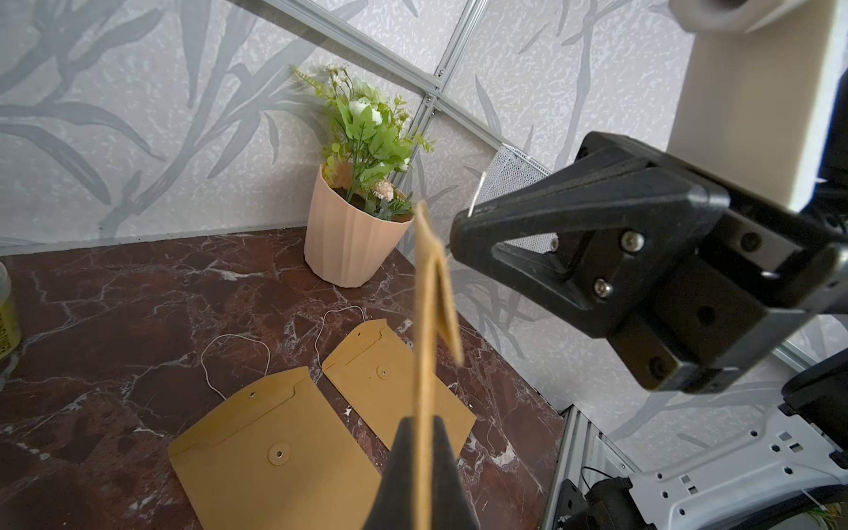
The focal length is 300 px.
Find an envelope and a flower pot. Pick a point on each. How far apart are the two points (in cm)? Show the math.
Envelope: pixel (272, 466), depth ≈ 34.5 cm
Flower pot: pixel (349, 244), depth ≈ 54.4 cm
Difference across the image ≈ 25.8 cm
Depth difference = 54.4 - 34.5 = 19.9 cm
Total distance = sqrt(difference across the image^2 + depth difference^2) = sqrt(25.8^2 + 19.9^2) = 32.6 cm
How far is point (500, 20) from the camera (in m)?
0.687
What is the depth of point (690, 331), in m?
0.108
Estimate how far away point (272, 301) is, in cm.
51.3
